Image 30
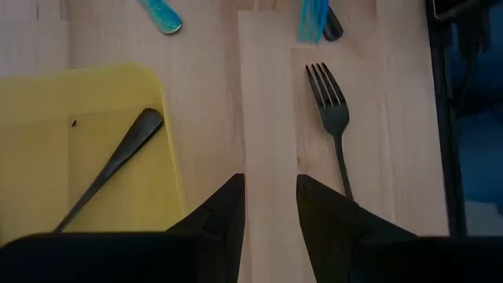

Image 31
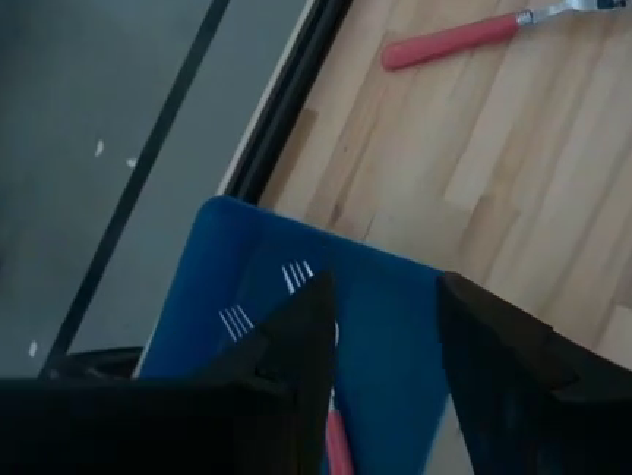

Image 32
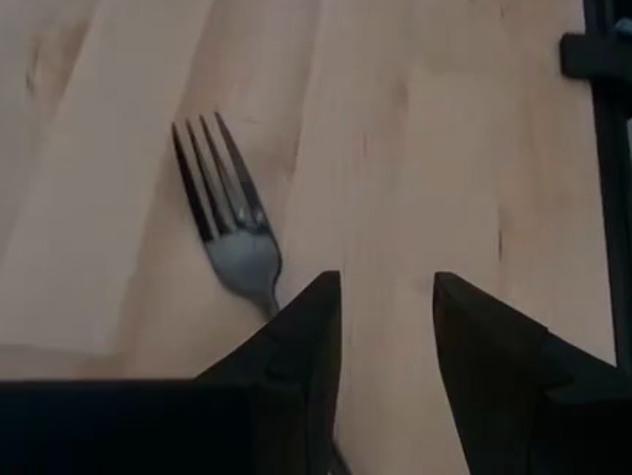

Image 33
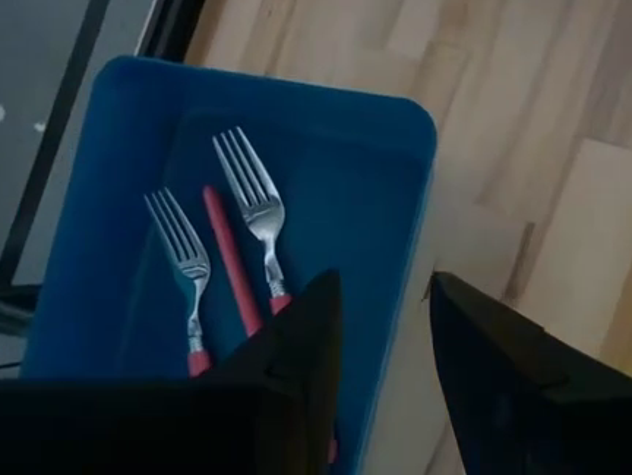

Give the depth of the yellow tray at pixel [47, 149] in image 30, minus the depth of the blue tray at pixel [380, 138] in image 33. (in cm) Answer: -6.5 centimeters
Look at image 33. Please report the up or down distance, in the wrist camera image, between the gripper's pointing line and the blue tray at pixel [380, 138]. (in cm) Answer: 0.6 centimeters up
